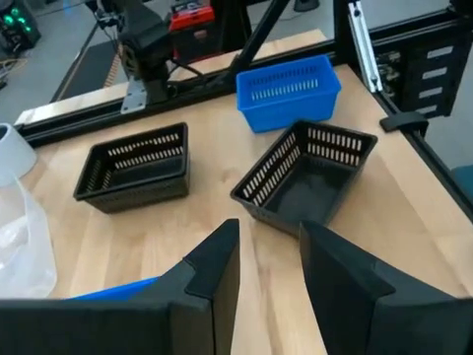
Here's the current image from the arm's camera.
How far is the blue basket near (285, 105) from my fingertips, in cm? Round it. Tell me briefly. Roughly 39 cm.
